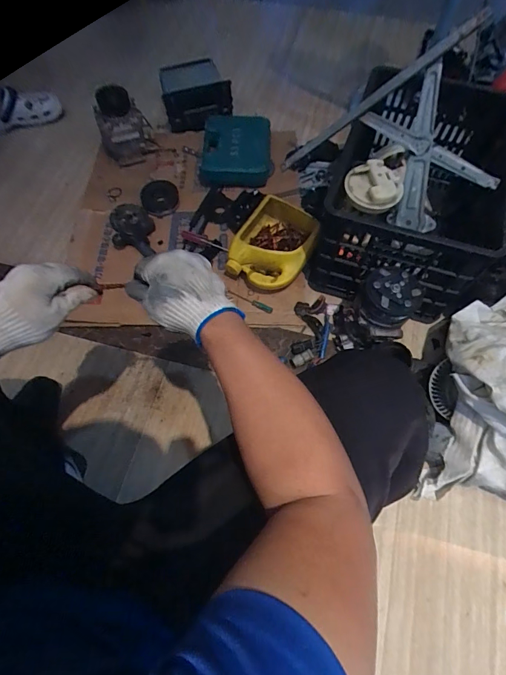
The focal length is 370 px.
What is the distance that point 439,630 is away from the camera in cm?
67.1

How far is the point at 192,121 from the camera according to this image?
3.433 feet

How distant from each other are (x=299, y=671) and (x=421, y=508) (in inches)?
27.23

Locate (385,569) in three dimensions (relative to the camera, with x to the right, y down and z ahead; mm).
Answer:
(250, 438, 706)

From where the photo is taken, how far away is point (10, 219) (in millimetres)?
1008

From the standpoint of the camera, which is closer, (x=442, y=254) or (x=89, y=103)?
(x=442, y=254)

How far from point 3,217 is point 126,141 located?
0.392 metres

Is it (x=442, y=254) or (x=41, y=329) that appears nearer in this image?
(x=41, y=329)

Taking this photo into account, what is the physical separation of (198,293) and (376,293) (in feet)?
1.490

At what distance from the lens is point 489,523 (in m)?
0.746

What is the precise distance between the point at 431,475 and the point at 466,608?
0.230 meters

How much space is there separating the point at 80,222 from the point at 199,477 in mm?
807

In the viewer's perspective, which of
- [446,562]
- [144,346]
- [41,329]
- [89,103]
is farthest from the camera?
[89,103]

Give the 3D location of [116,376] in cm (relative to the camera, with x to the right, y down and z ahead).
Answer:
(-31.8, 9.1, 87.2)

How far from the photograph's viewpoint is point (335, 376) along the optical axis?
0.430 m

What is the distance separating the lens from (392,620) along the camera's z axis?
68.0 centimetres

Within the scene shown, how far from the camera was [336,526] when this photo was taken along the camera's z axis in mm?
271

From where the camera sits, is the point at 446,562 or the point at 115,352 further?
the point at 115,352

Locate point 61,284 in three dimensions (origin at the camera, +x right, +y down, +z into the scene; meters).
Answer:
(-0.224, -0.062, 0.437)

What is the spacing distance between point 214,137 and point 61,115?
443 mm

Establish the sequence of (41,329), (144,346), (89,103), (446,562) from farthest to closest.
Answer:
1. (89,103)
2. (144,346)
3. (446,562)
4. (41,329)

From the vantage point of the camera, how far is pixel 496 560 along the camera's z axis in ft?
2.357

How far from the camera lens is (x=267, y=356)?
0.376 meters
